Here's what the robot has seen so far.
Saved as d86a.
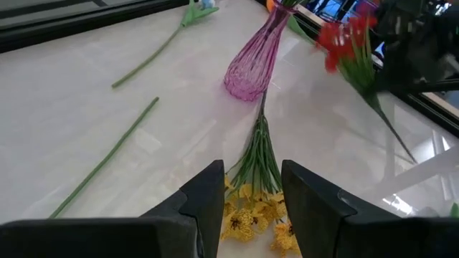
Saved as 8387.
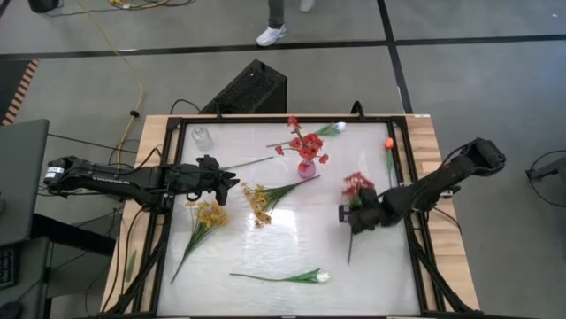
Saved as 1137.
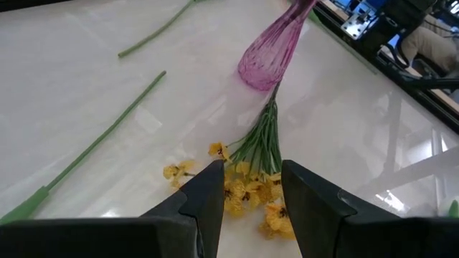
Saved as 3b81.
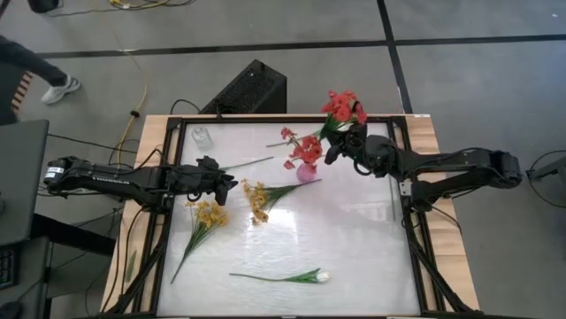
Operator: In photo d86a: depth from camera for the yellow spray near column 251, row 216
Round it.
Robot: approx. 20 centimetres
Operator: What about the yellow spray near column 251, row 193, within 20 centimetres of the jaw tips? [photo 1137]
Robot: yes
